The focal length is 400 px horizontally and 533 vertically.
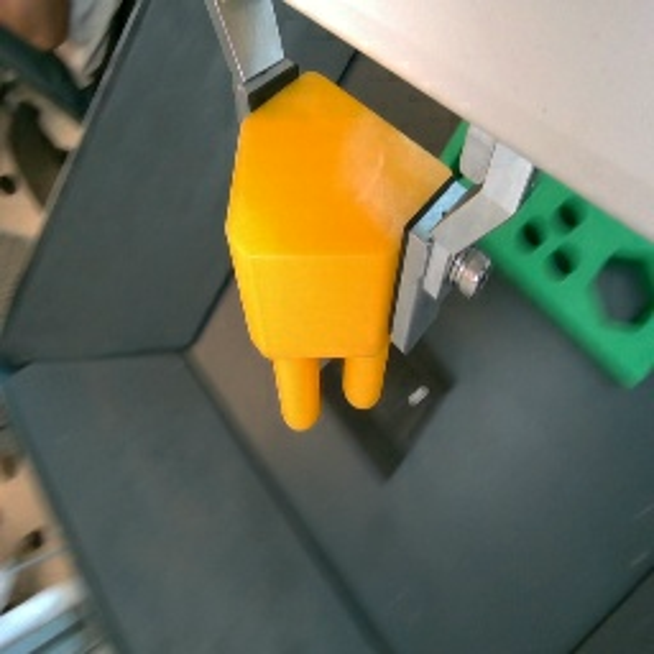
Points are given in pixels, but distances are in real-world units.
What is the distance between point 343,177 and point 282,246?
0.094ft

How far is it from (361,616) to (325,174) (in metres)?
0.447

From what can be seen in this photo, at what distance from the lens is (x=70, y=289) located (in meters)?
0.512

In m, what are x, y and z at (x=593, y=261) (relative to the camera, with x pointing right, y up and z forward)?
(0.241, 0.043, 0.347)

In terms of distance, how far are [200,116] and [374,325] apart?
42.3 centimetres

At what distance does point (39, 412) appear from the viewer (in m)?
0.502

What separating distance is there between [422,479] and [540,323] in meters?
0.175

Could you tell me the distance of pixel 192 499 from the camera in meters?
0.484

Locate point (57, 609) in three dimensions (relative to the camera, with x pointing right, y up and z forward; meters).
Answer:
(-0.297, -0.240, 0.447)

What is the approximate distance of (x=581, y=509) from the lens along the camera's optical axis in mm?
385

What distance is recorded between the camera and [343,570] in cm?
47.4

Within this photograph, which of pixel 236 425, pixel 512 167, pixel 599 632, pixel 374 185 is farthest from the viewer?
pixel 236 425

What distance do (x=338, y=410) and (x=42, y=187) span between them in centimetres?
71.7

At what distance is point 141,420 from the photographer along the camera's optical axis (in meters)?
0.519

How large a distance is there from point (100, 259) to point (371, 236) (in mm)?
492

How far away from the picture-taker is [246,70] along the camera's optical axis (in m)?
0.138

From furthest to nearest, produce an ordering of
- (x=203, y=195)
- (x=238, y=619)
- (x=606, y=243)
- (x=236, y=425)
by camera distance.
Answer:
(x=236, y=425) > (x=203, y=195) > (x=238, y=619) > (x=606, y=243)

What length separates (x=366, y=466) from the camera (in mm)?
468

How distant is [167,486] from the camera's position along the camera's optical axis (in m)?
0.486

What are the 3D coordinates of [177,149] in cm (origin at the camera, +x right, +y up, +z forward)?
(-17.3, 16.2, 48.2)

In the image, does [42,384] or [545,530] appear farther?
[42,384]

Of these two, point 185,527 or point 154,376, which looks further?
point 154,376

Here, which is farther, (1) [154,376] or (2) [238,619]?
(1) [154,376]
